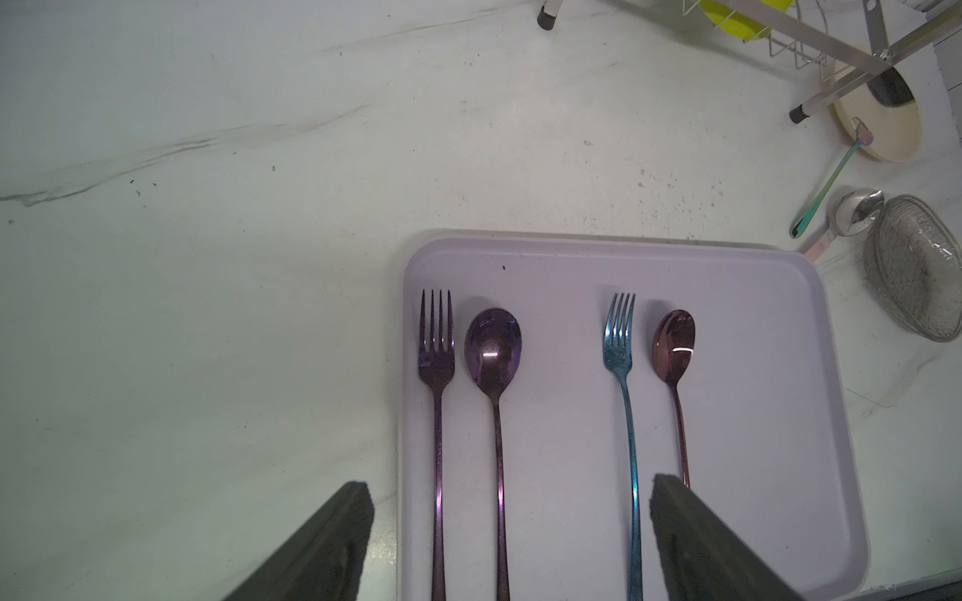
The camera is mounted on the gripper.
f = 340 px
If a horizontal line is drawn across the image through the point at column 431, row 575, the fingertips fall above it.
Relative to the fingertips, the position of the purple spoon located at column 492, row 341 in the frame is higher.
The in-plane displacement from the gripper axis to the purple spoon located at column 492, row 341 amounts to 0.4 centimetres to the right and 3.5 centimetres down.
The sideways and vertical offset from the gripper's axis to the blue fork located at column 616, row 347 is 10.0 centimetres to the right and 6.1 centimetres down.
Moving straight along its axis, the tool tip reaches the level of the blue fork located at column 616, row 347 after 15.4 centimetres.
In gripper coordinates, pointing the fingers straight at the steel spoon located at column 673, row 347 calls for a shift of 14.3 centimetres to the right and 6.0 centimetres down.
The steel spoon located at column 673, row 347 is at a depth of 25.9 centimetres.
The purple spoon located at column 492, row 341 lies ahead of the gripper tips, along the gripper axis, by 12.3 centimetres.
